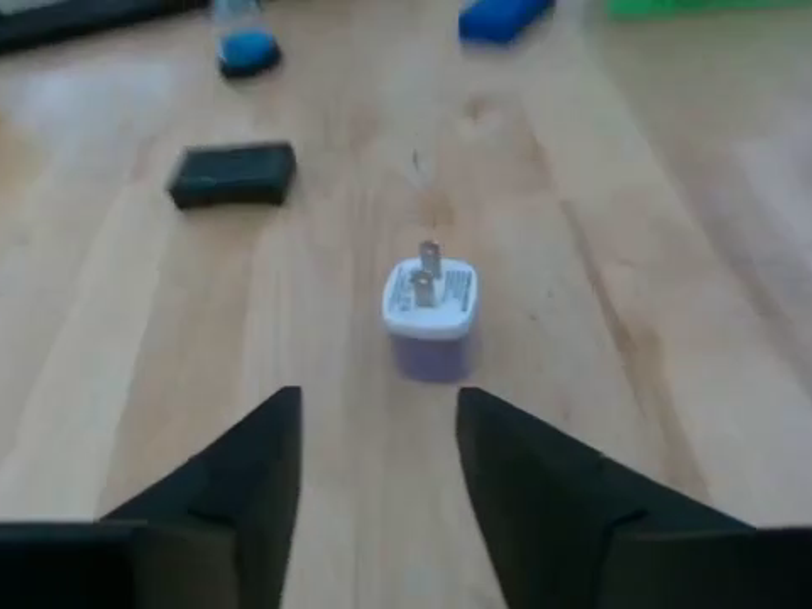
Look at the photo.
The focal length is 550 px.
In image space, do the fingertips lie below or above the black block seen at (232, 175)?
Below

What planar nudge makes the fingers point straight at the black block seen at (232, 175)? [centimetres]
Left 5.9 centimeters, up 2.5 centimeters

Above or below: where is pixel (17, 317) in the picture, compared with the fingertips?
Above

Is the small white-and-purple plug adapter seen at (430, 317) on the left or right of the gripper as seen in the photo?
Right

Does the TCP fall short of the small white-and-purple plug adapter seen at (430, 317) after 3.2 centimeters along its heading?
Yes

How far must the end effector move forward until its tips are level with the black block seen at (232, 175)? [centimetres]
18.8 centimeters

